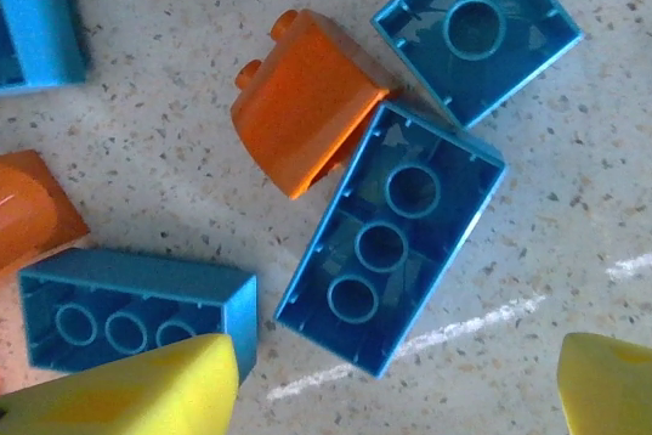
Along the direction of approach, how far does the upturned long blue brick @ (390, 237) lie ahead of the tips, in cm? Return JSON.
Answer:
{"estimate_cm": 4}
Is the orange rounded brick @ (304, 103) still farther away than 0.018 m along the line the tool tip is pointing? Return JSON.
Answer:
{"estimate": true}
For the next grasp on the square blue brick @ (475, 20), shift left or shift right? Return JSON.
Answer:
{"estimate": "right"}
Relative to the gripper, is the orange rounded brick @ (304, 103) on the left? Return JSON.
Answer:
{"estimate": true}
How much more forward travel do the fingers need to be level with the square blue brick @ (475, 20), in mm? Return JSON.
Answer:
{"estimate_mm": 41}
